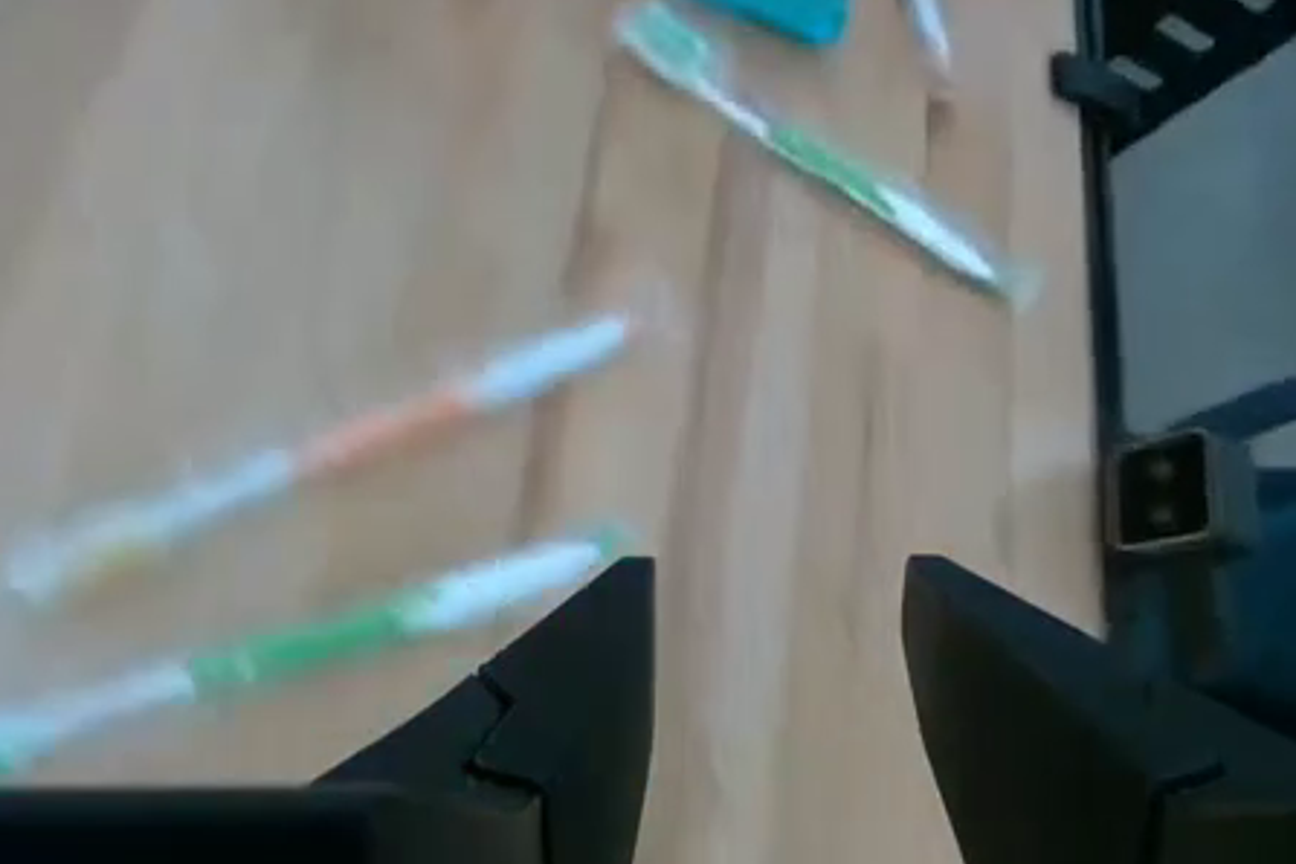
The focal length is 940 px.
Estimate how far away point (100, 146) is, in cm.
25.5
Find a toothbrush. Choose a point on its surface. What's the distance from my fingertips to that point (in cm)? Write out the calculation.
Where the fingertips would meet: at (776, 589), depth ≈ 11.0 cm
Toothbrush: at (131, 532), depth ≈ 22.7 cm
Forward = object depth - fingertip depth = 22.7 - 11.0 = 11.7 cm
Right of the fingertips ≈ -14.6 cm
Down from the fingertips ≈ 0.7 cm
Distance = √(forward² + right² + down²) = √(11.7² + (-14.6)² + 0.7²) = 18.7 cm
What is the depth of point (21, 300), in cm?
23.5
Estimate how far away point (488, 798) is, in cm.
5.6
